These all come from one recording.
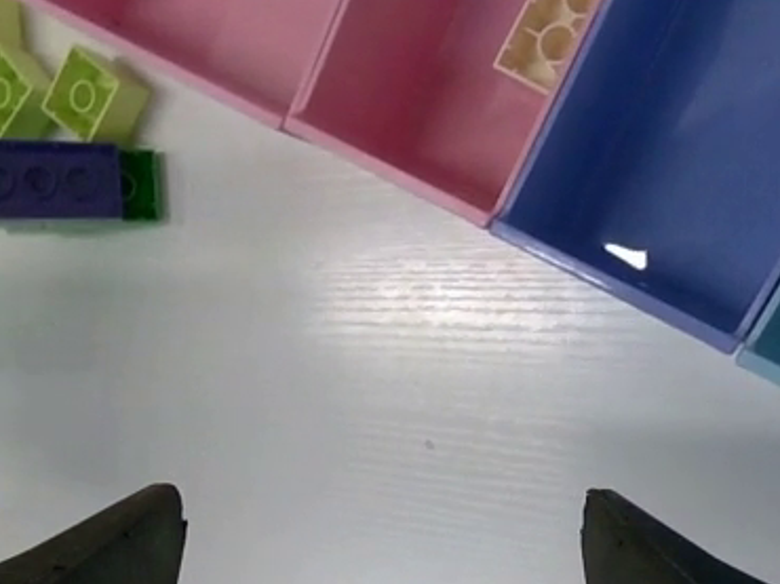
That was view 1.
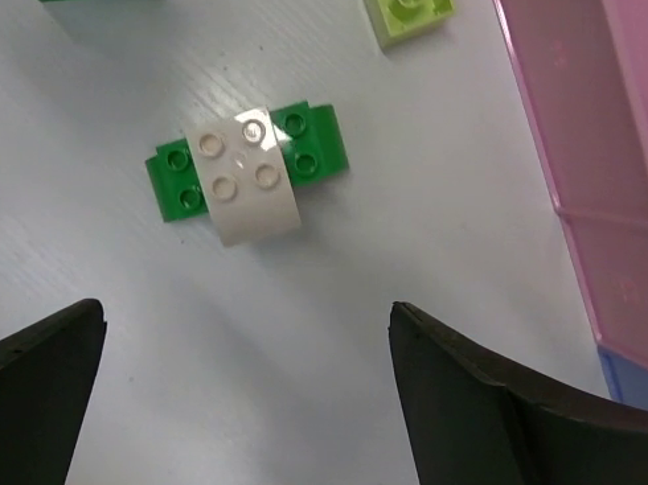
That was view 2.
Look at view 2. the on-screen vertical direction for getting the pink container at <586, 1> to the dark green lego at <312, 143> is down
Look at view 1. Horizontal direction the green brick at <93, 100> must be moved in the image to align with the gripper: right.
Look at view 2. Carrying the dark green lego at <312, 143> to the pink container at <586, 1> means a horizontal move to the right in the frame.
